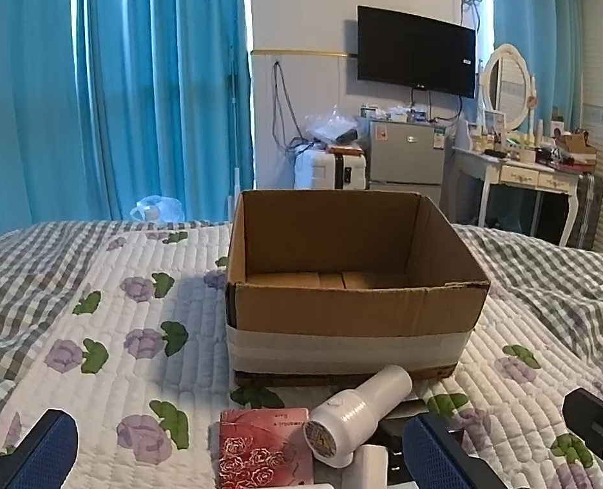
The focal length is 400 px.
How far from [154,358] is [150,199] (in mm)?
1822

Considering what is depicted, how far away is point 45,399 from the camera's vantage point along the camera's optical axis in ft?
0.752

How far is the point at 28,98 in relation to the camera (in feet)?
3.951

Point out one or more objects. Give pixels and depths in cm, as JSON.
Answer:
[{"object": "red patterned card", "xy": [265, 453], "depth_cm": 25.5}, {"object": "open cardboard box", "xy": [358, 305], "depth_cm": 28.2}]

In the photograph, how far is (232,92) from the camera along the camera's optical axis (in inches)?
79.96

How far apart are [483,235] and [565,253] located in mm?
149

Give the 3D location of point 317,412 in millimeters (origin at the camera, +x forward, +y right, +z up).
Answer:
(258, 13, -116)

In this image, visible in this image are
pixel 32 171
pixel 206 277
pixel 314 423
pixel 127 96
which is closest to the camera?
pixel 314 423

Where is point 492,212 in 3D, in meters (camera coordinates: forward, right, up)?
(2.156, 1.138, 0.218)

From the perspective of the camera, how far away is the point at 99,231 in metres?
0.529

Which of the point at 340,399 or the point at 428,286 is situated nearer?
the point at 340,399

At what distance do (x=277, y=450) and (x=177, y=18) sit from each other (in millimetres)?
2161

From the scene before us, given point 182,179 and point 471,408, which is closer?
point 471,408

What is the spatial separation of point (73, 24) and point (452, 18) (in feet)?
6.742

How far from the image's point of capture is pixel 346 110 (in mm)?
2063

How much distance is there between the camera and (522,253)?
1.804 ft

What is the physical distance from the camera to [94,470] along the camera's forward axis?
203mm

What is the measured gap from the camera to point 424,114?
71.91 inches
